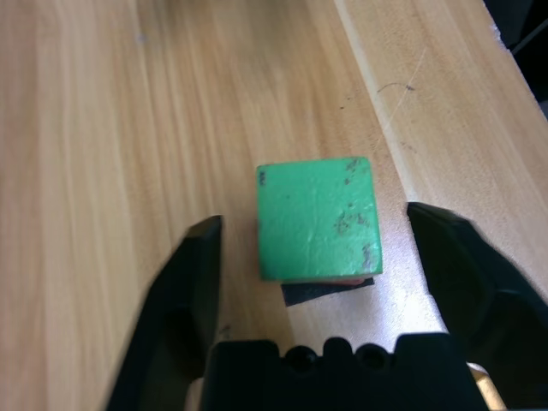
Where along the depth axis is pixel 337,92, counting from the camera? (Unit: centimeters) Return JSON.
=> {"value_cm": 21.5}
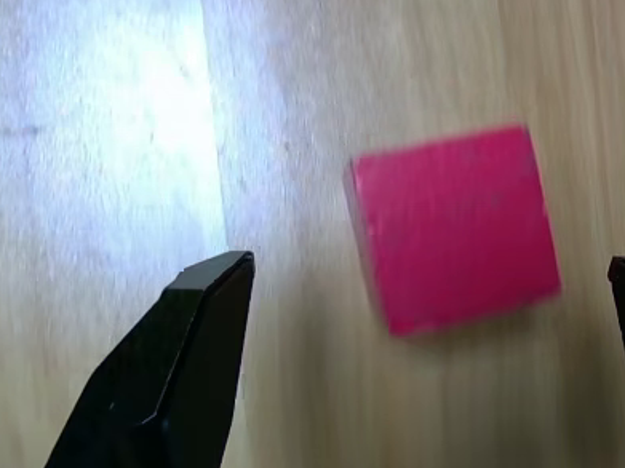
Where along the depth axis is pixel 446,342, counting from the camera? (Unit: centimeters) Return JSON.
=> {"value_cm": 16.9}
